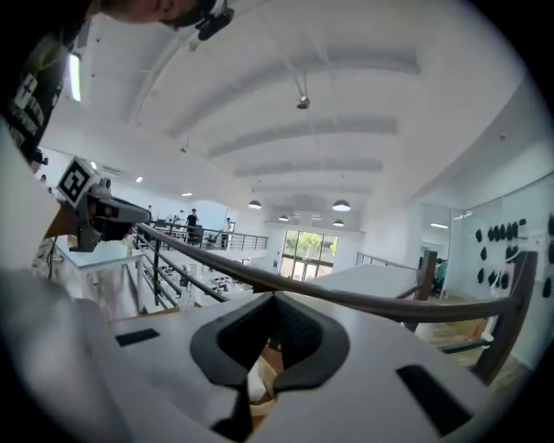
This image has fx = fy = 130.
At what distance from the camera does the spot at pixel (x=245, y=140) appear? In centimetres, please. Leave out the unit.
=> 338.4
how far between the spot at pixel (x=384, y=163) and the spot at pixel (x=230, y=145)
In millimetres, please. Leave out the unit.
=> 4692
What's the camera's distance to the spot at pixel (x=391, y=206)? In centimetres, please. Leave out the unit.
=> 275.4
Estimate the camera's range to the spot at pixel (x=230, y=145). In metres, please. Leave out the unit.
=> 3.600
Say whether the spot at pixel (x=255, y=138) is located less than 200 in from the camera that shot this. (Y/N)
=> Y.
